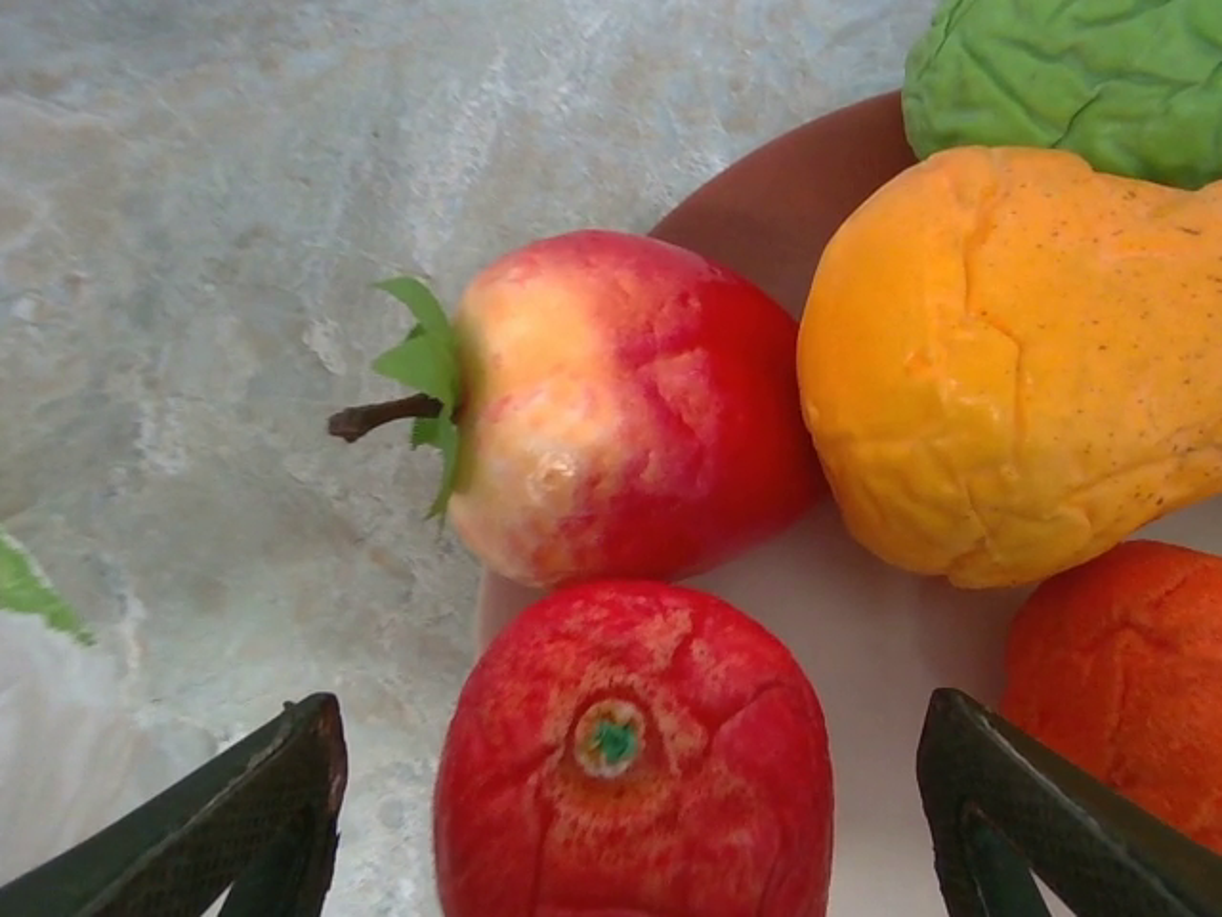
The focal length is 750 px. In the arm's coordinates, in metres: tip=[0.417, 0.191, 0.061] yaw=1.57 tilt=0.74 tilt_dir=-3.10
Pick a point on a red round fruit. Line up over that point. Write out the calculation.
Red round fruit: pixel (631, 767)
Where the gripper would land: (634, 732)
Error right in the picture ≈ 0.000 m
Error up in the picture ≈ -0.003 m
Picture right, in the arm's axes = (cos(yaw), sin(yaw)) = (cos(1.57), sin(1.57)) = (0.001, 1.000)
Picture up, in the arm's axes = (-sin(yaw), cos(yaw)) = (-1.000, 0.001)
Move = error right × picture right + error up × picture up = 0.000 × (0.001, 1.000) + (-0.003) × (-1.000, 0.001) = (0.003, 0.000) m
Target = tip + move = (0.417, 0.191) + (0.003, 0.000) = (0.420, 0.191) m
Distance to move = √(0.003² + 0.000²) = 0.003 m
Lined up already (within 0.02 m)? 0.003 < 0.02, so yes
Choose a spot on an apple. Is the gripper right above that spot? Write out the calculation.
Apple: pixel (611, 402)
Where the gripper would land: (634, 732)
Error right in the picture ≈ -0.002 m
Error up in the picture ≈ 0.043 m
Picture right, in the arm's axes = (cos(yaw), sin(yaw)) = (cos(1.57), sin(1.57)) = (0.001, 1.000)
Picture up, in the arm's axes = (-sin(yaw), cos(yaw)) = (-1.000, 0.001)
Move = error right × picture right + error up × picture up = -0.002 × (0.001, 1.000) + 0.043 × (-1.000, 0.001) = (-0.043, -0.002) m
Target = tip + move = (0.417, 0.191) + (-0.043, -0.002) = (0.374, 0.189) m
Distance to move = √((-0.043)² + (-0.002)²) = 0.043 m
Lined up (within 0.02 m)? 0.043 ≥ 0.02, so no
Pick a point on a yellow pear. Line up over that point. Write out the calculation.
Yellow pear: pixel (993, 365)
Where the gripper would land: (634, 732)
Error right in the picture ≈ 0.046 m
Error up in the picture ≈ 0.044 m
Picture right, in the arm's axes = (cos(yaw), sin(yaw)) = (cos(1.57), sin(1.57)) = (0.001, 1.000)
Picture up, in the arm's axes = (-sin(yaw), cos(yaw)) = (-1.000, 0.001)
Move = error right × picture right + error up × picture up = 0.046 × (0.001, 1.000) + 0.044 × (-1.000, 0.001) = (-0.044, 0.046) m
Target = tip + move = (0.417, 0.191) + (-0.044, 0.046) = (0.373, 0.237) m
Distance to move = √((-0.044)² + 0.046²) = 0.064 m
Lined up already (within 0.02 m)? 0.064 ≥ 0.02, so no
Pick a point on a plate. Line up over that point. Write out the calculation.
Plate: pixel (764, 191)
Where the gripper would land: (634, 732)
Error right in the picture ≈ 0.029 m
Error up in the picture ≈ 0.109 m
Picture right, in the arm's axes = (cos(yaw), sin(yaw)) = (cos(1.57), sin(1.57)) = (0.001, 1.000)
Picture up, in the arm's axes = (-sin(yaw), cos(yaw)) = (-1.000, 0.001)
Move = error right × picture right + error up × picture up = 0.029 × (0.001, 1.000) + 0.109 × (-1.000, 0.001) = (-0.109, 0.029) m
Target = tip + move = (0.417, 0.191) + (-0.109, 0.029) = (0.308, 0.220) m
Distance to move = √((-0.109)² + 0.029²) = 0.113 m
Lined up already (within 0.02 m)? 0.113 ≥ 0.02, so no
